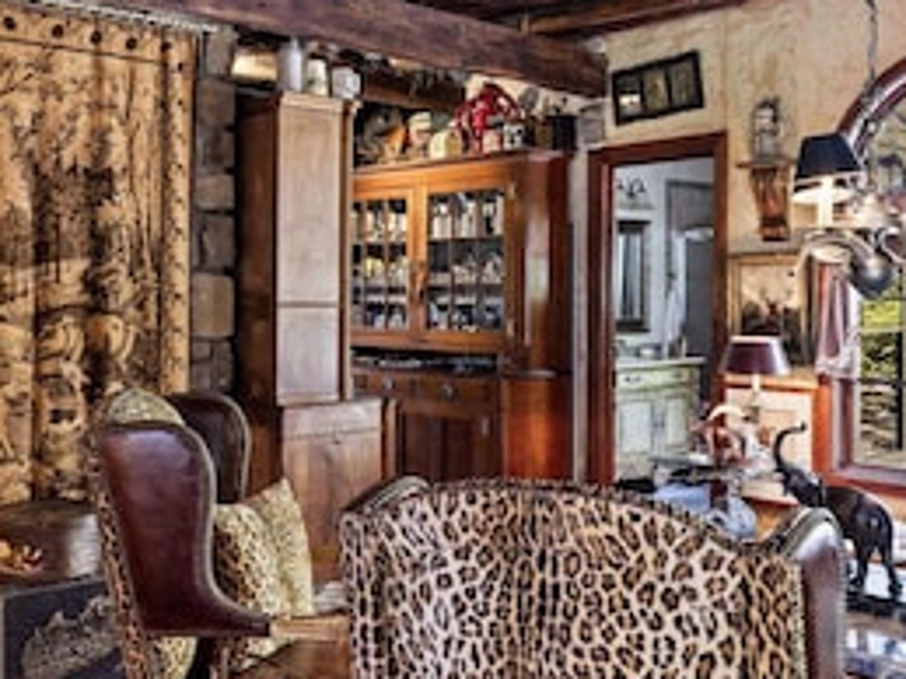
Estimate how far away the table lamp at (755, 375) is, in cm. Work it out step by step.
Endpoints: (756, 334), (756, 431)
True size ~ 37.3 cm
Size in pixels = 431 - 334 = 97 px
Focal length ~ 1100 px
Depth = focal length * true size / size in pixels = 1100 * 37.3 / 97 = 423.0 cm
